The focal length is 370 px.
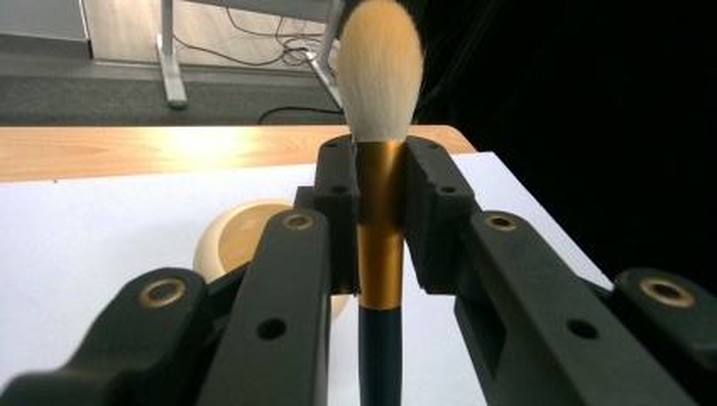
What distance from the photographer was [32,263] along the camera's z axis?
10.61 inches

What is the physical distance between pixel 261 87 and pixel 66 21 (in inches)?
28.74

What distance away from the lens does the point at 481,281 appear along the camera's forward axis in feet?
0.25

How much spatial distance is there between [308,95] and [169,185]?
5.011 feet

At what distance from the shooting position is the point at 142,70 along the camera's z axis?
1490 millimetres

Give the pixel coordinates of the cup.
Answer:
(227, 242)

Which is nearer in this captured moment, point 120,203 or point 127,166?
point 120,203

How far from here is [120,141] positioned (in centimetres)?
40.1

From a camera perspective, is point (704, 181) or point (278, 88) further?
point (278, 88)

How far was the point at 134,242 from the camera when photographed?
1.009ft

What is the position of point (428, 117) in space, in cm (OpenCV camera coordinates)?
(30.5, -37.4, 160.1)

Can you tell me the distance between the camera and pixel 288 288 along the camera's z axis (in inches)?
2.37

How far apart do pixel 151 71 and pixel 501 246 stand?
176.5 centimetres

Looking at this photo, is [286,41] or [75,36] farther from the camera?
[286,41]

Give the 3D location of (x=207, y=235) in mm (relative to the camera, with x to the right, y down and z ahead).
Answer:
(-94, 20, 228)

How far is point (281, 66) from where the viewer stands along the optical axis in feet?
6.16

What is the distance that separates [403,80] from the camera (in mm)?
104

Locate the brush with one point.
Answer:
[379, 210]

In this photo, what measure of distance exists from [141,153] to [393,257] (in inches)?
15.20
